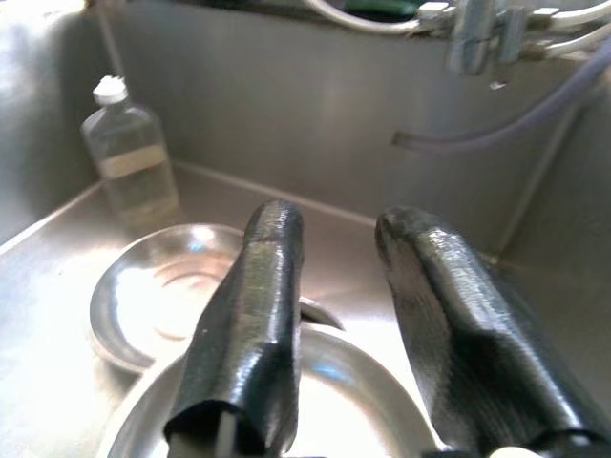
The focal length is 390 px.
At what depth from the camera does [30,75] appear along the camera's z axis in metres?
0.410

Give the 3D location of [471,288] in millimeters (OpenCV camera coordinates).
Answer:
(26, 11, 61)

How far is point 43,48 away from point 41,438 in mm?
388

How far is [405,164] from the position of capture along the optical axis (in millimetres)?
394

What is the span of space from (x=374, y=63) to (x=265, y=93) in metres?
0.133

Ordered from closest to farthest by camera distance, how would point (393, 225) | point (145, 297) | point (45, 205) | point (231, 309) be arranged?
1. point (231, 309)
2. point (393, 225)
3. point (145, 297)
4. point (45, 205)

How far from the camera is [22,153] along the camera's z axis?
0.426 metres

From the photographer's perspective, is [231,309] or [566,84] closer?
[231,309]

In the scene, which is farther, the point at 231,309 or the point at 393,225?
the point at 393,225

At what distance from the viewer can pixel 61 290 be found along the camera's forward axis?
403 mm

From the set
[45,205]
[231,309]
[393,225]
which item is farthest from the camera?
[45,205]

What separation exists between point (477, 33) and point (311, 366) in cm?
24.7

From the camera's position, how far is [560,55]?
8.20 inches

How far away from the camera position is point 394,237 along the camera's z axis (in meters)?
0.083

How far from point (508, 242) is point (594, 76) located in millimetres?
169

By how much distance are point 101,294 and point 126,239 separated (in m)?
0.100

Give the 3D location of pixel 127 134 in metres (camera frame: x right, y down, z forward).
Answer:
(-0.198, -0.097, 0.418)

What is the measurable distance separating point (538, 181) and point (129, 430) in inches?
14.56

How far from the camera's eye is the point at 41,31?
41.0 centimetres

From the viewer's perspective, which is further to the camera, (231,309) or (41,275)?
(41,275)

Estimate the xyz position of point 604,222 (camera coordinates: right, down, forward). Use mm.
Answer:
(164, 0, 210)

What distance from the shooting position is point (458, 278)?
63 millimetres

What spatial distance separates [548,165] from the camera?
31.9 cm
